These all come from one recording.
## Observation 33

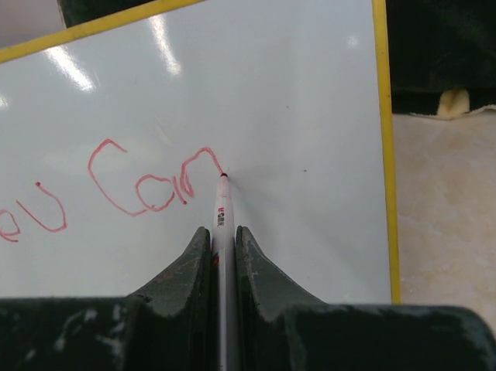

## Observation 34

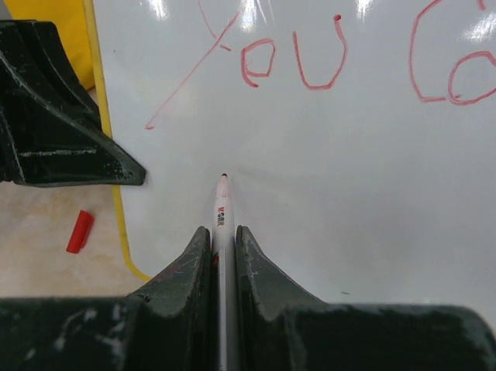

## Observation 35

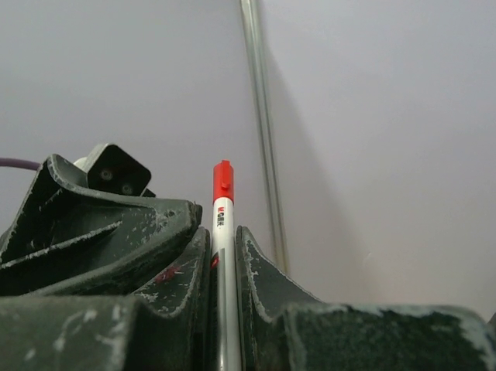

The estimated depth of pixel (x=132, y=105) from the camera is 694 mm.
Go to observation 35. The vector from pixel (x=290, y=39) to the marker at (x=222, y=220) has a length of 785 mm.
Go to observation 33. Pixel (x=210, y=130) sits 182 mm from the camera.
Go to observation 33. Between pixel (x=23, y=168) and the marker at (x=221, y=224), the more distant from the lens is pixel (x=23, y=168).
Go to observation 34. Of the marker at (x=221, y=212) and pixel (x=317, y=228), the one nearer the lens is the marker at (x=221, y=212).
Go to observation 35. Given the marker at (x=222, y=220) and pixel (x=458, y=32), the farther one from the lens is pixel (x=458, y=32).
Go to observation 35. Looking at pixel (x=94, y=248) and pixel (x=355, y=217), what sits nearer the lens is pixel (x=94, y=248).
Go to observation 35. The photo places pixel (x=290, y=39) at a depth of 830 mm.
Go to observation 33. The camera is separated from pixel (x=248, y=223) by 208 mm.
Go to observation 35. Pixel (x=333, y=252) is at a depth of 844 mm.
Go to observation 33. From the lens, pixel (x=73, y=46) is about 163 mm away.
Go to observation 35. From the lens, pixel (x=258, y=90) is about 903 mm away.
